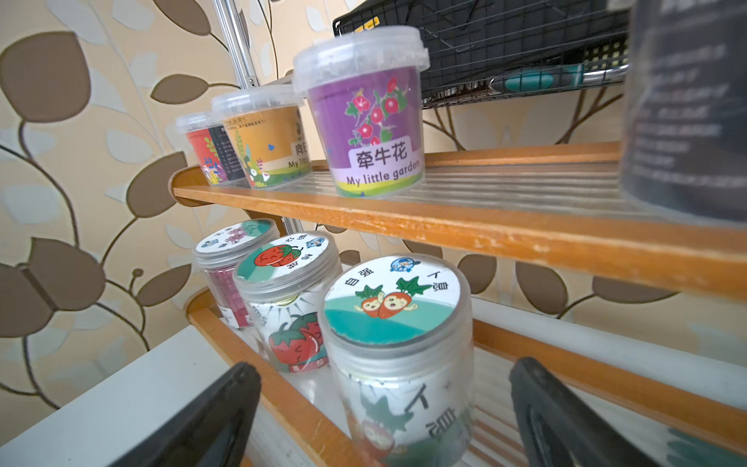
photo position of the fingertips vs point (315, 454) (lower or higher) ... higher
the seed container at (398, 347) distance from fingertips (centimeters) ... 1.9
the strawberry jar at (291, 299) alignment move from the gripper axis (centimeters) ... left 6.5, down 4.0
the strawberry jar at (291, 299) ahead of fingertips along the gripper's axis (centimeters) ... 8.6
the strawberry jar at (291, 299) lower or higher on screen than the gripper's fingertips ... higher
